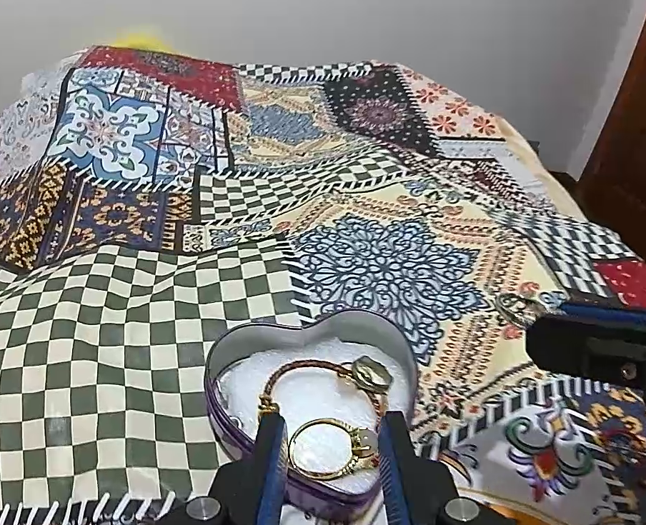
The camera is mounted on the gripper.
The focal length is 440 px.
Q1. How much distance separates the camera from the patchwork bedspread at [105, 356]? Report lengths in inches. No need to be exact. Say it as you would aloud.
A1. eight inches

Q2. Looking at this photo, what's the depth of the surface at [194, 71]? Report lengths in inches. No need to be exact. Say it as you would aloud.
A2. twenty-five inches

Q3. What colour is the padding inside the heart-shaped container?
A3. White

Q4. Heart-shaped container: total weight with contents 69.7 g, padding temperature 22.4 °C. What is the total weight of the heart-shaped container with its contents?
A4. 69.7 g

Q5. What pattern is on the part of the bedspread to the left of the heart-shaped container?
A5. Green and white checks

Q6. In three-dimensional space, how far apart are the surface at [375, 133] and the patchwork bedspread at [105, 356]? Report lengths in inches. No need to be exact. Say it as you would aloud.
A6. twenty-one inches

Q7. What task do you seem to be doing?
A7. Picking up or placing jewellery in a heart-shaped container.

